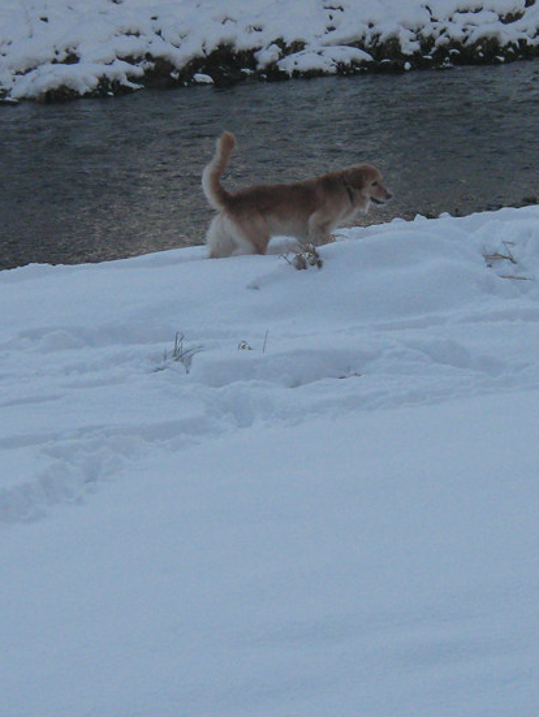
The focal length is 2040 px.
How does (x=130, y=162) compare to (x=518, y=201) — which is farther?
(x=130, y=162)

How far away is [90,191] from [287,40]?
15.6 meters

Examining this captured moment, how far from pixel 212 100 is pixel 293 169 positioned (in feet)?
31.2

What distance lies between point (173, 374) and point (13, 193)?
49.4 ft

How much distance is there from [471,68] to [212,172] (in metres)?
24.0

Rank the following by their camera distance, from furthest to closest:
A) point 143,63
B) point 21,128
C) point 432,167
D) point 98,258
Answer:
point 143,63
point 21,128
point 432,167
point 98,258

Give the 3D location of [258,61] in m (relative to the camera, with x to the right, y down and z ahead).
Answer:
(-0.22, -5.82, 39.86)

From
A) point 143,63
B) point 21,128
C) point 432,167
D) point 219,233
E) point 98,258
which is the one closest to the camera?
point 219,233

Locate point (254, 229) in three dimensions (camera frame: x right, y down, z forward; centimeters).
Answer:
(-12, -106, 1667)

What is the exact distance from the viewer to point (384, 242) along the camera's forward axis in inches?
594

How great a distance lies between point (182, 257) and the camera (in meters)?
17.6

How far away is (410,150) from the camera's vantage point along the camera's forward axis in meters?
28.0

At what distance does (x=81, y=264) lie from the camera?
60.6 ft

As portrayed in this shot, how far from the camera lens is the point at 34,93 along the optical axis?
1458 inches

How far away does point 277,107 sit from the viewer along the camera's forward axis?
34306 mm

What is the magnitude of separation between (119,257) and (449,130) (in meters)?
9.94

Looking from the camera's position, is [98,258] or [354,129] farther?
[354,129]

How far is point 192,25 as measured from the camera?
4140 centimetres

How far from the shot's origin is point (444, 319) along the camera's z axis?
1290 cm

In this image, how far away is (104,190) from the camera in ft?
85.0

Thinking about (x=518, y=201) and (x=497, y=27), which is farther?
(x=497, y=27)

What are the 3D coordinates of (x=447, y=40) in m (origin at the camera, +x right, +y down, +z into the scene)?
(3.57, -6.37, 40.75)

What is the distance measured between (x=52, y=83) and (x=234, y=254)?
20.7 meters
